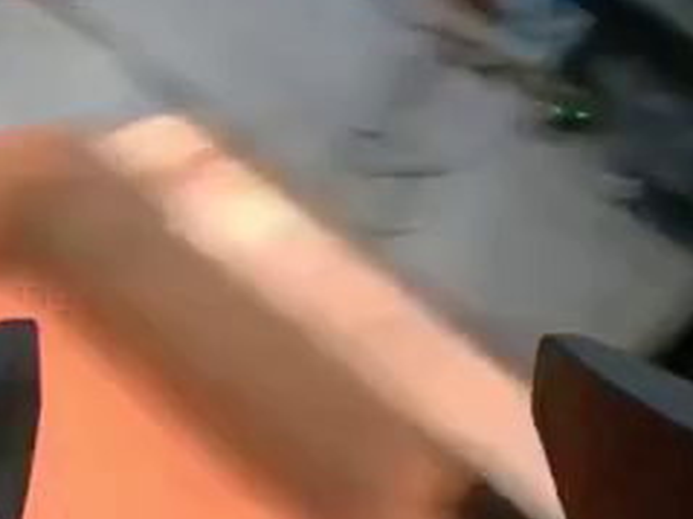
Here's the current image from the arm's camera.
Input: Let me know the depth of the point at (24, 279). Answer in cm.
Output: 34.2cm
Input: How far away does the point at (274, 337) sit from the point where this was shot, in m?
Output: 0.327m
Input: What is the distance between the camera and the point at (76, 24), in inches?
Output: 86.9in
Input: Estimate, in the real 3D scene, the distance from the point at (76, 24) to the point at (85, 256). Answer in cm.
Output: 203.1cm
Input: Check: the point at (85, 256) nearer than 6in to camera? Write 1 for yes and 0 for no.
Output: 0
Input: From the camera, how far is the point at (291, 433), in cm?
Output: 32.9cm
